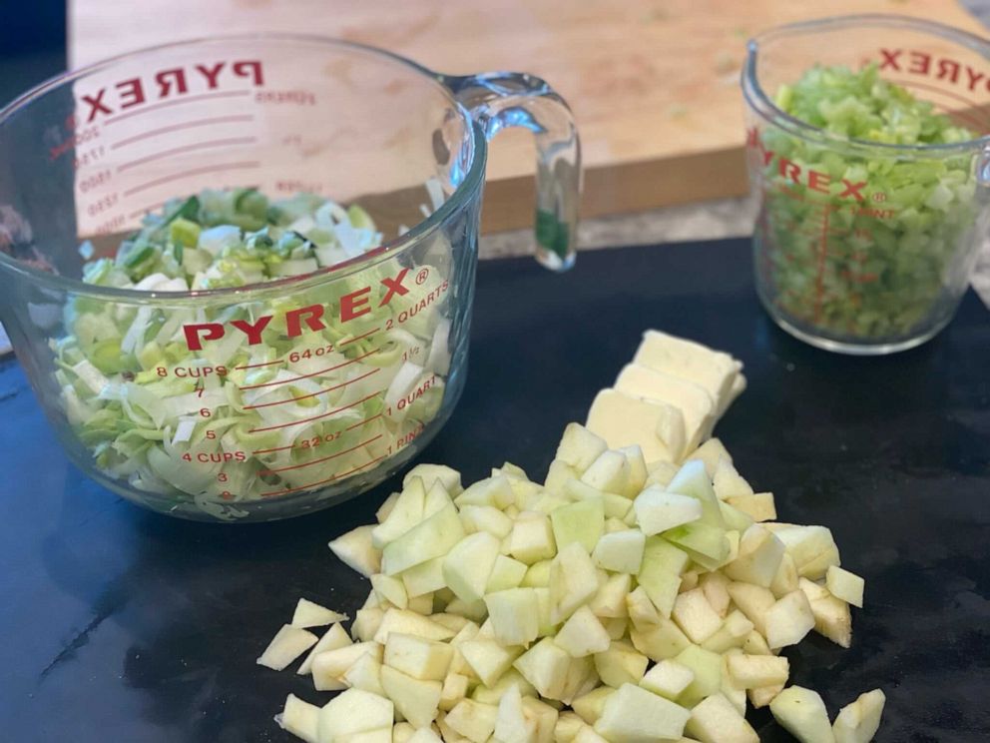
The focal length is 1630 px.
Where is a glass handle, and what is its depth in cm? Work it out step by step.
Position in the image: (551, 150)
Opposite edges: (497, 72), (573, 264)
Span in the image = √((573 - 497)² + (264 - 72)²) = 206 px
Real span ≈ 7.7 cm
Depth = focal length × real span / span in the image = 1630 × 7.7 / 206 = 60.9 cm
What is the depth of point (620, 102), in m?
0.81
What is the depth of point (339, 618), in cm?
57.7
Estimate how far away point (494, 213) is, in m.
0.75
